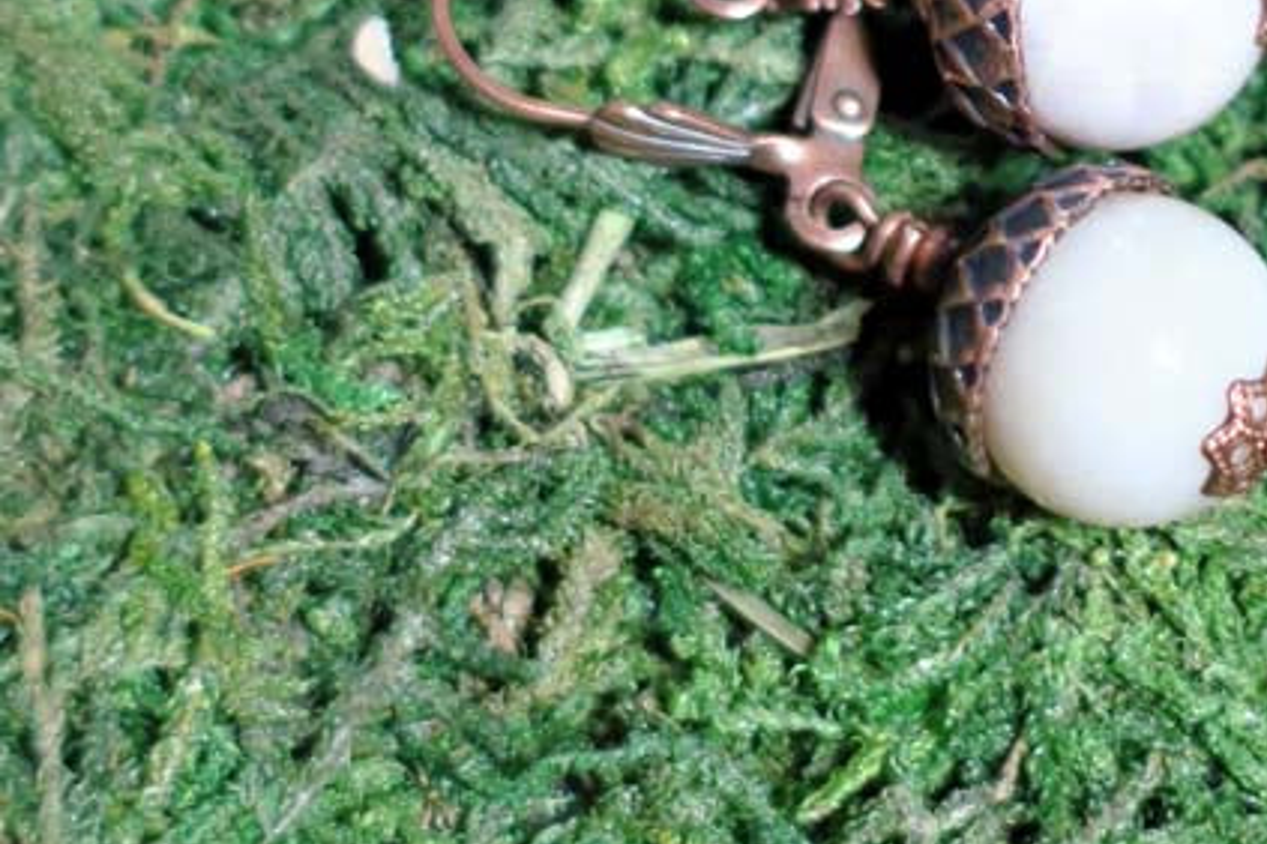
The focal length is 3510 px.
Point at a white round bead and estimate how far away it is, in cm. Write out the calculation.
Pixel: (1130, 360)
Edge pixels: (1046, 507), (1211, 216)
Size in the image = √((1211 - 1046)² + (507 - 216)²) = 335 px
Physical size ≈ 1.2 cm
Distance = focal length · physical size / size in the image = 3510 · 1.2 / 335 = 12.6 cm
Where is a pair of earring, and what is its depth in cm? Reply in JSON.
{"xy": [1034, 55], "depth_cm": 12.7}
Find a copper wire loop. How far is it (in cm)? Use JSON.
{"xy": [888, 237], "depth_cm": 12.8}
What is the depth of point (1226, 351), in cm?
12.2
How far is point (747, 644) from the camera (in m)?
0.125
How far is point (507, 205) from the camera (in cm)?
13.0
